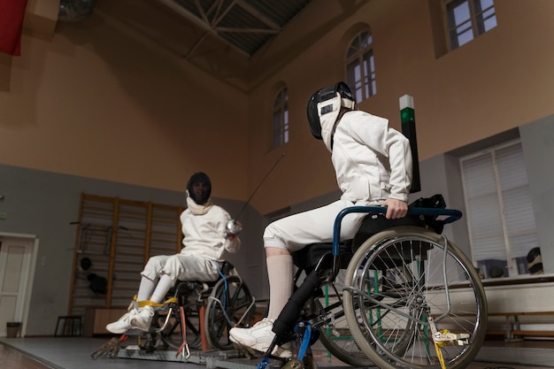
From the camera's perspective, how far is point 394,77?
5844 millimetres

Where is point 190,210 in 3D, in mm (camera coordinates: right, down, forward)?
(-636, 189, 3121)

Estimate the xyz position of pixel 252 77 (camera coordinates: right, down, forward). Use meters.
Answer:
(-0.53, -2.35, 9.30)

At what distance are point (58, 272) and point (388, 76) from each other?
18.4ft

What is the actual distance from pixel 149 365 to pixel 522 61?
447 centimetres

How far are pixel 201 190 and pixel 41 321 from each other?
4573mm

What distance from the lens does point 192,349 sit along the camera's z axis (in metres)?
2.74

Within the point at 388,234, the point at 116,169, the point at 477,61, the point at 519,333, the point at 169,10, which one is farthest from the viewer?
the point at 169,10

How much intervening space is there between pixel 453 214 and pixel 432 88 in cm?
407

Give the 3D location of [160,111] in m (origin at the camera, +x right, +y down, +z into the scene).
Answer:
(-2.19, -1.38, 7.96)

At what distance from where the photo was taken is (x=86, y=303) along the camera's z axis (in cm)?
650

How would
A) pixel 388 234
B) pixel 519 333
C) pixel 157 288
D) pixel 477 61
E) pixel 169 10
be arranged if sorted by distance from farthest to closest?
pixel 169 10
pixel 477 61
pixel 519 333
pixel 157 288
pixel 388 234

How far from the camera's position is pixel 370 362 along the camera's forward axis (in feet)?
6.12

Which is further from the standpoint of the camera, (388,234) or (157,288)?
(157,288)

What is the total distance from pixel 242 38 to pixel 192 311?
23.5 feet

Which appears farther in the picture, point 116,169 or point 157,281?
point 116,169

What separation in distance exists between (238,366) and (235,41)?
818cm

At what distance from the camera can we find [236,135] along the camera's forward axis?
895cm

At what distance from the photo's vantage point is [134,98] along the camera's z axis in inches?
303

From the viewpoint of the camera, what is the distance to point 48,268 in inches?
248

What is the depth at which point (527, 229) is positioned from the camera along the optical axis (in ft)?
14.6

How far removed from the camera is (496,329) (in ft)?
13.6

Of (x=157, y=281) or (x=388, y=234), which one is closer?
(x=388, y=234)
